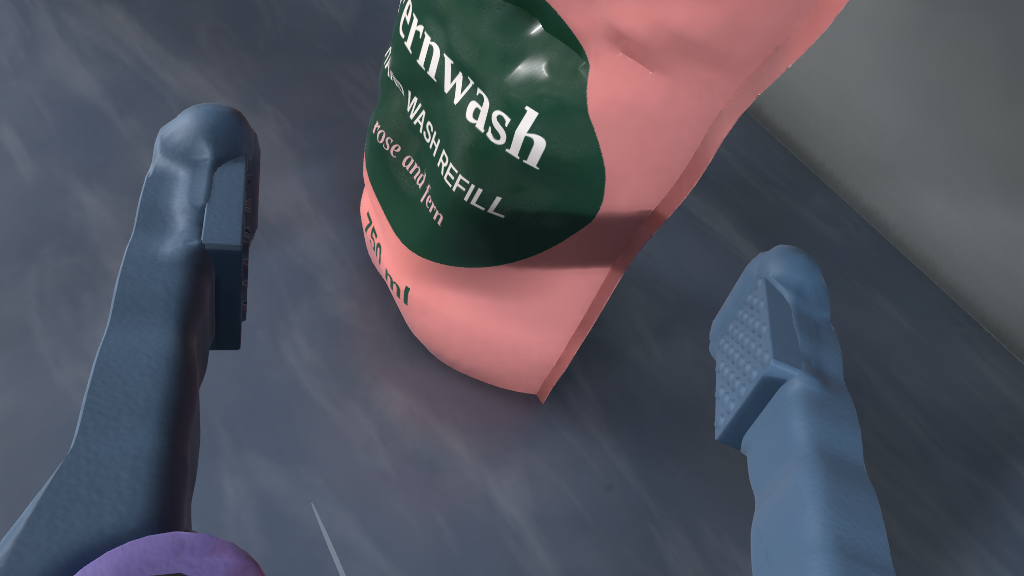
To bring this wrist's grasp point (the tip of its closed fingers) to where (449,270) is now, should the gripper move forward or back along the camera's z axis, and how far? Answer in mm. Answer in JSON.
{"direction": "forward", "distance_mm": 43}

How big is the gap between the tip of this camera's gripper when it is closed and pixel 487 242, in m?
0.030

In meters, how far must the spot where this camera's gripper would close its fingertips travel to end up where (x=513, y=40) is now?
0.042

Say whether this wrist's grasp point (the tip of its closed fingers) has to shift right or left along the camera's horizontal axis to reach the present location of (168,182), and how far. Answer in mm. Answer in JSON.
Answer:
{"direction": "left", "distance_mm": 54}

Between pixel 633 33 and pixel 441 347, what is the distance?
0.123m

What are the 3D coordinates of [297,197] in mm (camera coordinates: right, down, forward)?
(-86, -36, 253)

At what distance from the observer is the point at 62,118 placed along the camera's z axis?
245 millimetres

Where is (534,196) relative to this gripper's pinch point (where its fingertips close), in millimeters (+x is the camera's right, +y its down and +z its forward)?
(6, -11, 17)

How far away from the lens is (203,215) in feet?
0.315

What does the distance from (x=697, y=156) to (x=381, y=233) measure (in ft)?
0.333

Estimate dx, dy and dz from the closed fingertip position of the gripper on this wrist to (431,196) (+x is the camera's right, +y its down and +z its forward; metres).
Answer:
(-0.021, -0.013, 0.032)

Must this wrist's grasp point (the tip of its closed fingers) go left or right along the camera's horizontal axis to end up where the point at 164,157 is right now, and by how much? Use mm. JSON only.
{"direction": "left", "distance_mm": 57}

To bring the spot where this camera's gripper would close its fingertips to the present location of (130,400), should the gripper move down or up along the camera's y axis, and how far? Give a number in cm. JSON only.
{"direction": "down", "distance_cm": 2.4}

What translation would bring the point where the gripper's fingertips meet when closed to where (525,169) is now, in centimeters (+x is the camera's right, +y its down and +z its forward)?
(0.4, -1.6, 1.2)

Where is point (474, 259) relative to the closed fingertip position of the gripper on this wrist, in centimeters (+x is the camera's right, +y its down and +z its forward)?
(-0.9, 0.4, 3.6)

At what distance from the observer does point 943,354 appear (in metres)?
0.298

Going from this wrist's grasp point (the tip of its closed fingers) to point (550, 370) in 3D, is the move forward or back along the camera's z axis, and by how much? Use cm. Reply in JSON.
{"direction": "forward", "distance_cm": 8.1}

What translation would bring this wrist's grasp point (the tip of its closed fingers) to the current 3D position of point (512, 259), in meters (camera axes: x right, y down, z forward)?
(0.001, 0.004, 0.032)

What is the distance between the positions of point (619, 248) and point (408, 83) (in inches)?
2.73

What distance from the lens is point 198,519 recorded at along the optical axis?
181 mm
